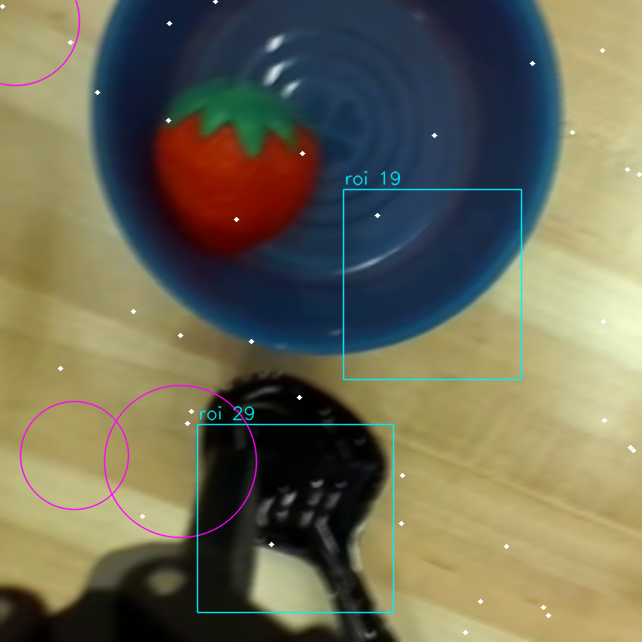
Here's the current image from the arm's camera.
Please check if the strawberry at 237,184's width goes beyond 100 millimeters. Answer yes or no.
No.
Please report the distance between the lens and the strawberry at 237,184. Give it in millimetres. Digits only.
258
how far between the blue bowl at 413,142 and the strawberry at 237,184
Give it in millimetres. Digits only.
60
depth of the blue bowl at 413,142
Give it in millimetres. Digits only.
286
